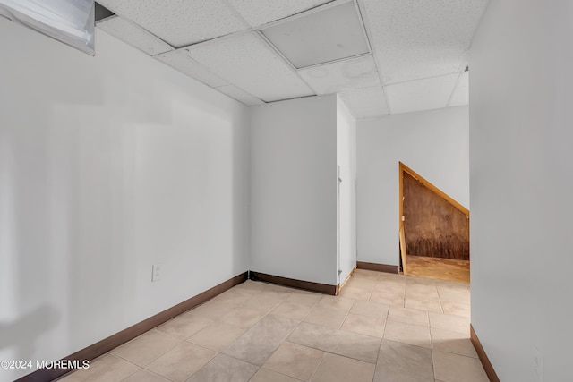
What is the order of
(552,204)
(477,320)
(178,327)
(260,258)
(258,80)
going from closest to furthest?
(552,204), (477,320), (178,327), (258,80), (260,258)

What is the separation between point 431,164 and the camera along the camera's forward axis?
12.4 ft

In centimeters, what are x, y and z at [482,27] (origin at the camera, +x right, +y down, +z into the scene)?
(130, -109, 174)

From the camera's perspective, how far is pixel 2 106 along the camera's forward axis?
4.75ft

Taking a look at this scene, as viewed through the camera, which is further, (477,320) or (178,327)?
(178,327)

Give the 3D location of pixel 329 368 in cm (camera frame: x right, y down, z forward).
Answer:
(30, 121, 180)

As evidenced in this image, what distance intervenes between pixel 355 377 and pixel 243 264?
2.08 metres

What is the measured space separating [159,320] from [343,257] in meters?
2.15

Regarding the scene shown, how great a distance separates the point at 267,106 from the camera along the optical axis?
138 inches

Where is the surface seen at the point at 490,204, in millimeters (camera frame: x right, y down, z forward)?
(1260, 83, 1621)

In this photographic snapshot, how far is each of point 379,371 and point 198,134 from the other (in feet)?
8.47

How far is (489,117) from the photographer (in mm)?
1603

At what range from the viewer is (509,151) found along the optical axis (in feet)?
4.34

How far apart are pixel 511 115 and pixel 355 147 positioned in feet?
9.54

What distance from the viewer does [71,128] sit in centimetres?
175

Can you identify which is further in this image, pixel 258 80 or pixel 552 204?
pixel 258 80

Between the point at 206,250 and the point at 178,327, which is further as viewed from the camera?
the point at 206,250

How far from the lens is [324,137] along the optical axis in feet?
10.4

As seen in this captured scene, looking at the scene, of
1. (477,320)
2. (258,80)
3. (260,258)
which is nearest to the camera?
(477,320)

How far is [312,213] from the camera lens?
10.6 feet

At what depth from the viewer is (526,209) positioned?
1.16 m

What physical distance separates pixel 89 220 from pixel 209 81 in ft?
5.77

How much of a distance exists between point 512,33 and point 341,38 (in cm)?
106
